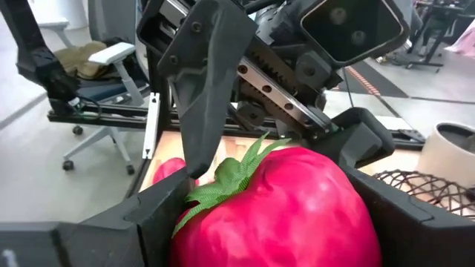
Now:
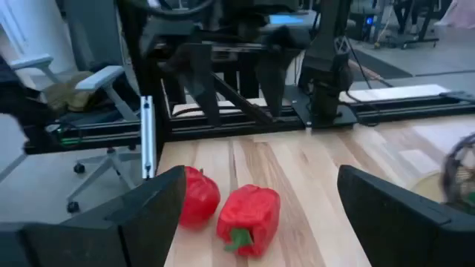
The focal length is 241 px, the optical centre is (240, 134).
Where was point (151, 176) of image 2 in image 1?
[150, 158]
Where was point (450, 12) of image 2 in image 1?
[462, 40]
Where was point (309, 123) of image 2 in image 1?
[282, 136]
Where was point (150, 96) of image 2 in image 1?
[158, 94]
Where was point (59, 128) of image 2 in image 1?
[78, 103]
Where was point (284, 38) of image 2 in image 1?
moved
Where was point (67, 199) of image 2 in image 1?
[64, 157]
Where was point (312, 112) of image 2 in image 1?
[288, 127]
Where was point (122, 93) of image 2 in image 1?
[130, 69]
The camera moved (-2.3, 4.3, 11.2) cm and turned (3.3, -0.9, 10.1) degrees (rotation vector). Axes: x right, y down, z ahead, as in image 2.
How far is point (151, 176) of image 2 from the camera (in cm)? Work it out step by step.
In image 1: (150, 158)
Lens distortion: small
Corrected for the turn = (150, 158) rotated by (-3.3, 0.9, -10.1) degrees = (160, 187)
Shift in y = 187 - 176 = 11 px
Pixels from centre = 187 - 134 = 53 px
Depth = (focal length * move down - pixels from centre * move ahead) / shift = (241 * 4.3 - 53 * 11.2) / 11 = (1036.3 - 593.6) / 11 = 442.7 / 11 = 40.2 cm
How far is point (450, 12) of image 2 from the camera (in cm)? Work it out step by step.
In image 1: (462, 40)
Lens distortion: small
Corrected for the turn = (462, 40) rotated by (-3.3, 0.9, -10.1) degrees = (445, 17)
Shift in x = 445 - 450 = -5 px, too small to triangulate
Depth ~ 439.8 cm
